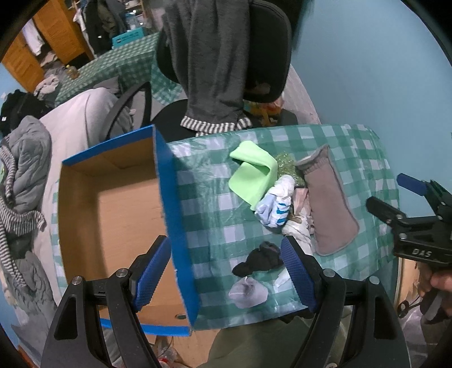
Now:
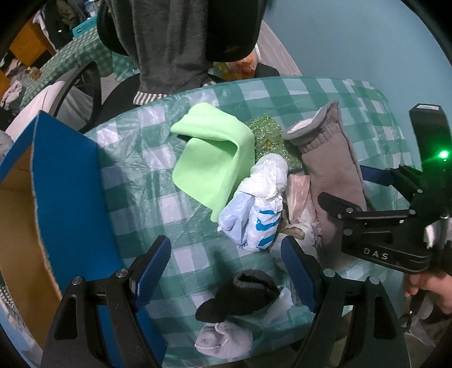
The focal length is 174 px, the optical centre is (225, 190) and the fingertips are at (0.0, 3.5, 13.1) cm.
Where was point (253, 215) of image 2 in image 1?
[275, 205]
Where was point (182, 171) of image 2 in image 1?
[235, 180]
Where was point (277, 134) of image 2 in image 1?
[291, 164]
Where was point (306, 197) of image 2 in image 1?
[303, 200]
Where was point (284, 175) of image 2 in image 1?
[292, 187]
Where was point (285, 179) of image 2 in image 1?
[293, 189]
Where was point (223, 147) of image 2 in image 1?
[261, 169]
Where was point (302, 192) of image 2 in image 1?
[302, 198]
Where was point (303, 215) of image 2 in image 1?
[302, 211]
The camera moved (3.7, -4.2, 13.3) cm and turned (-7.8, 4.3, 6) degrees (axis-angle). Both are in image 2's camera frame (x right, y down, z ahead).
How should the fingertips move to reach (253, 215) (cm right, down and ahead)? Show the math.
Same point in image 1: (275, 205)
Lens distortion: small
Corrected for the turn = (275, 205) rotated by (7.8, -4.3, -6) degrees = (261, 177)
Shift in y = 177 − 215 = -38 px
Pixels from centre = 177 − 190 = -13 px
Depth = (focal length × move down − pixels from centre × move ahead) / shift = (174 × (-4.2) − (-13) × 13.3) / (-38) = (-730.8 − (-172.9)) / (-38) = -557.9 / (-38) = 14.7 cm
Right of the camera = (x − centre x) × depth / focal length = (253 − 225) × 14.7 / 174 = 2.4 cm
Down from the camera = (y − centre y) × depth / focal length = (215 − 190) × 14.7 / 174 = 2.1 cm
Offset = (right, down, depth) − fingertips = (2.4, 2.1, 14.7) − (0.0, 3.5, 13.1) = (2.4, -1.4, 1.6) cm
Would closing now pinch that exact spot? no
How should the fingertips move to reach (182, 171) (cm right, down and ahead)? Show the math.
Same point in image 1: (235, 180)
Lens distortion: small
Corrected for the turn = (235, 180) rotated by (7.8, -4.3, -6) degrees = (220, 156)
Shift in x = 220 − 182 = 38 px
Pixels from centre = 220 − 225 = -5 px
Depth = (focal length × move right − pixels from centre × move ahead) / shift = (174 × 3.7 − (-5) × 13.3) / 38 = (643.8 − (-66.5)) / 38 = 710.3 / 38 = 18.7 cm
Right of the camera = (x − centre x) × depth / focal length = (182 − 225) × 18.7 / 174 = -4.6 cm
Down from the camera = (y − centre y) × depth / focal length = (171 − 190) × 18.7 / 174 = -2.0 cm
Offset = (right, down, depth) − fingertips = (-4.6, -2.0, 18.7) − (0.0, 3.5, 13.1) = (-4.6, -5.5, 5.6) cm
Would closing now pinch that exact spot? no
